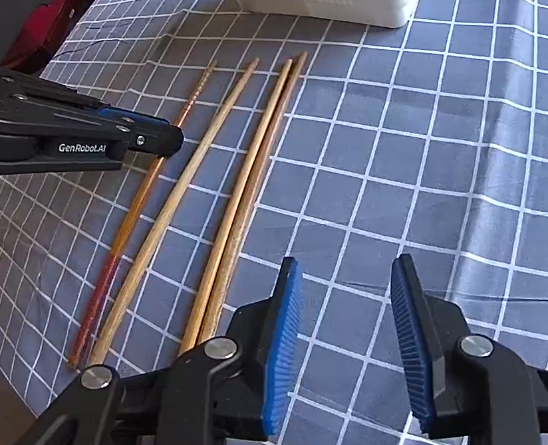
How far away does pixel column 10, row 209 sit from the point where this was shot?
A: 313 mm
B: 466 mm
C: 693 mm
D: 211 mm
A: 313 mm
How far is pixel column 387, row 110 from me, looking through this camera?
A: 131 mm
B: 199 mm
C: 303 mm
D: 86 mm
B: 199 mm
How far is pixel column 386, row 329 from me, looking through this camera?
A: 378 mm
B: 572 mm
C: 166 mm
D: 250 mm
C: 166 mm
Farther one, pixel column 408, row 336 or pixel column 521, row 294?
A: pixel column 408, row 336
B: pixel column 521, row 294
B: pixel column 521, row 294
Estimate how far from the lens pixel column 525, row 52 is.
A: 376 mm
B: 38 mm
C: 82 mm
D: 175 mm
D: 175 mm
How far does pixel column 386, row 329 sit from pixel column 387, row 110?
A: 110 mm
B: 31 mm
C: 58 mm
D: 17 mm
A: 110 mm
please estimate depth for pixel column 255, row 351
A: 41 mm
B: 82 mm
B: 82 mm
